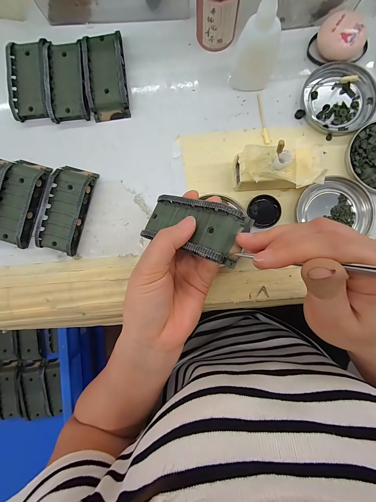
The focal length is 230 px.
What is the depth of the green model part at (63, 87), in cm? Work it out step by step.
Opposite edges: (61, 44), (69, 120)
True size ≈ 8.9 cm
Size in pixels = √((69 − 61)² + (120 − 44)²) = 76 px
Distance from the camera = focal length × true size / size in pixels = 230 × 8.9 / 76 = 26.9 cm
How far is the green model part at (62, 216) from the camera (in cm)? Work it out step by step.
Opposite edges: (76, 168), (52, 249)
True size ≈ 9.6 cm
Size in pixels = √((76 − 52)² + (249 − 168)²) = 84 px
Distance from the camera = focal length × true size / size in pixels = 230 × 9.6 / 84 = 26.3 cm
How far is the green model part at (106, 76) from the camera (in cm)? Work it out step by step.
Opposite edges: (100, 35), (110, 120)
True size ≈ 9.8 cm
Size in pixels = √((110 − 100)² + (120 − 35)²) = 86 px
Distance from the camera = focal length × true size / size in pixels = 230 × 9.8 / 86 = 26.2 cm
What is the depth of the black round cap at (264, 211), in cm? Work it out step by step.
Opposite edges: (246, 211), (281, 211)
True size ≈ 3.9 cm
Size in pixels = 281 − 246 = 35 px
Distance from the camera = focal length × true size / size in pixels = 230 × 3.9 / 35 = 25.6 cm
